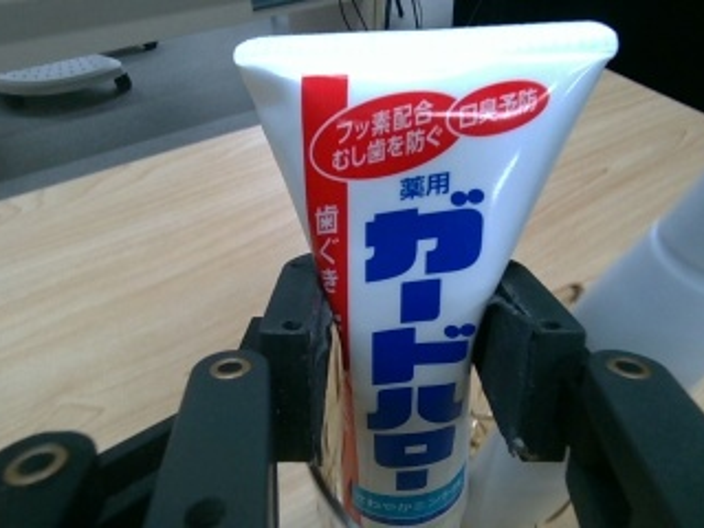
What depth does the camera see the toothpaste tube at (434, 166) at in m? Approximately 0.072 m.
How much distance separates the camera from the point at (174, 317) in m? About 0.246 m.
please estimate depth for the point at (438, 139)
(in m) Depth: 0.070 m.
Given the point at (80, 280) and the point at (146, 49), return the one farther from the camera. That would be the point at (146, 49).
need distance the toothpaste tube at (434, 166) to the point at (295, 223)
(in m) Roughly 0.229 m in a straight line.
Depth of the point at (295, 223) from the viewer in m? Close to 0.297 m.
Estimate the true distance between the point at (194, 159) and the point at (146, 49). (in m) roughly 1.752 m
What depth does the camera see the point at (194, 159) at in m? 0.342 m or so.
